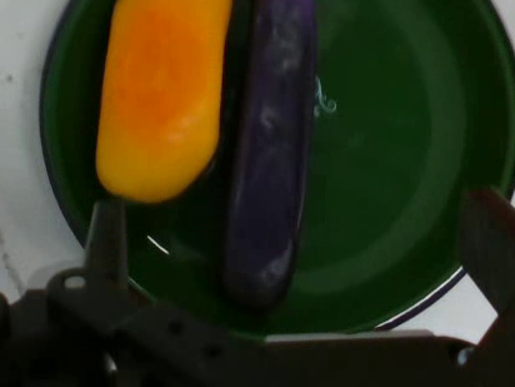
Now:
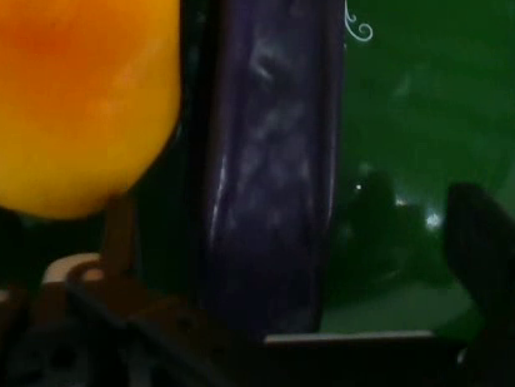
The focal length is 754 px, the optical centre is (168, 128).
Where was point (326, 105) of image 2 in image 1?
[301, 146]
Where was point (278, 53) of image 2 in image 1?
[276, 114]
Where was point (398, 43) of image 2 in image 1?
[351, 115]
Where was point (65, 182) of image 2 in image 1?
[151, 180]
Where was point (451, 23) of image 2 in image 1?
[384, 104]
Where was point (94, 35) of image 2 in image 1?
[174, 99]
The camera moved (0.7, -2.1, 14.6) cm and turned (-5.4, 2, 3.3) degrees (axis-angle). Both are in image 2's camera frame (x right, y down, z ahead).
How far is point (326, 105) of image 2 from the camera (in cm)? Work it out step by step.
Match in image 1: (301, 146)
Lens distortion: small
Without the rotation = (301, 146) rotated by (5.4, -2, -3.3) degrees = (273, 68)
Parallax in x = 273 - 326 = -53 px
Pixels from centre = 273 - 168 = 105 px
Depth = (focal length × move right - pixels from centre × move ahead) / parallax = (754 × 0.7 - 105 × 14.6) / (-53) = (527.8 - 1533) / (-53) = -1005.2 / (-53) = 19.0 cm
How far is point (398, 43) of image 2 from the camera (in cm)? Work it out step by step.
Match in image 1: (351, 115)
Lens distortion: small
Without the rotation = (351, 115) rotated by (5.4, -2, -3.3) degrees = (321, 34)
Parallax in x = 321 - 398 = -77 px
Pixels from centre = 321 - 168 = 153 px
Depth = (focal length × move right - pixels from centre × move ahead) / parallax = (754 × 0.7 - 153 × 14.6) / (-77) = (527.8 - 2233.8) / (-77) = -1706 / (-77) = 22.2 cm
